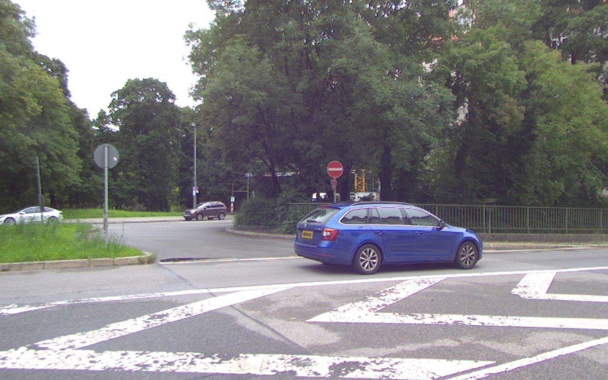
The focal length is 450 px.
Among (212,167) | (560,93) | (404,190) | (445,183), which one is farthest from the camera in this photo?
(212,167)

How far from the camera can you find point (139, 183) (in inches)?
2595

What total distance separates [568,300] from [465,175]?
18578mm

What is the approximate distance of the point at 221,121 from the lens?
80.7 ft

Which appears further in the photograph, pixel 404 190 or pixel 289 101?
pixel 404 190

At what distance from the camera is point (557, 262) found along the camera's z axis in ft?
38.7

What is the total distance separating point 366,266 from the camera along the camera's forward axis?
10006 mm

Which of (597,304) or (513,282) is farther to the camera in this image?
(513,282)

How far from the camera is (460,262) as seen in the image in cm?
1108

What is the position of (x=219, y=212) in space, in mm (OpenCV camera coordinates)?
(-8625, 2228, 45130)

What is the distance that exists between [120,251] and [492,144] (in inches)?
832

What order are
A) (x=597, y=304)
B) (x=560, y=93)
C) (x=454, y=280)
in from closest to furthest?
1. (x=597, y=304)
2. (x=454, y=280)
3. (x=560, y=93)

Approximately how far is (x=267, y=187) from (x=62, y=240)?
14.2m

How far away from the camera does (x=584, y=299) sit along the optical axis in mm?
7265

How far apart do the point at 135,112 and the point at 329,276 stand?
62.2 m

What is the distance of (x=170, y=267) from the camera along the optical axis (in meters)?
9.16

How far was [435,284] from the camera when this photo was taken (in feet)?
26.5

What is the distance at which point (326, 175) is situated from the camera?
1989 cm

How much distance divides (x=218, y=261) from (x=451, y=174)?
17514mm

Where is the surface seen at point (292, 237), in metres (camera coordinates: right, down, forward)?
(-0.24, 0.92, 9.09)

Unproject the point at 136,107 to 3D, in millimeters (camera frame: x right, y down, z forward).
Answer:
(-24572, -11525, 64147)

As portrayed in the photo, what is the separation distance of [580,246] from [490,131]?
7889 mm

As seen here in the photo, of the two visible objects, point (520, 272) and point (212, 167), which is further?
point (212, 167)
